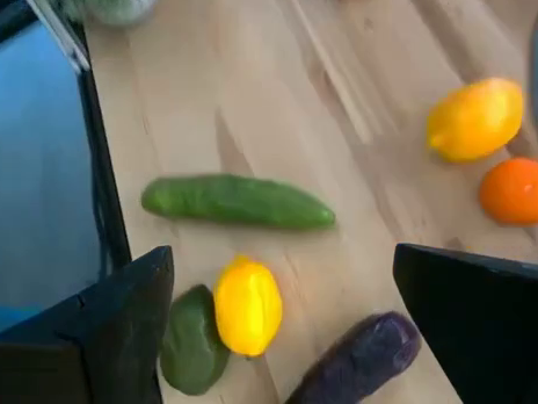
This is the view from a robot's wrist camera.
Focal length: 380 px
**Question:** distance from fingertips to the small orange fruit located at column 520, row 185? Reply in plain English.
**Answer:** The small orange fruit located at column 520, row 185 is located 20.5 cm from the end effector's fingertips.

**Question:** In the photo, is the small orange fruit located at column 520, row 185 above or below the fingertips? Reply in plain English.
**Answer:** In the photo, the small orange fruit located at column 520, row 185 is above the fingertips.

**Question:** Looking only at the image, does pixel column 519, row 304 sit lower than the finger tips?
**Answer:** Yes.

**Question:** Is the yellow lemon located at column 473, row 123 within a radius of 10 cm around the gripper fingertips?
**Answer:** no

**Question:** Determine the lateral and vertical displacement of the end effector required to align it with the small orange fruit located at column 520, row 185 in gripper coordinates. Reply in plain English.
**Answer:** To line the gripper up with the small orange fruit located at column 520, row 185 in its own frame, it should move 15.9 cm right and 2.1 cm down.

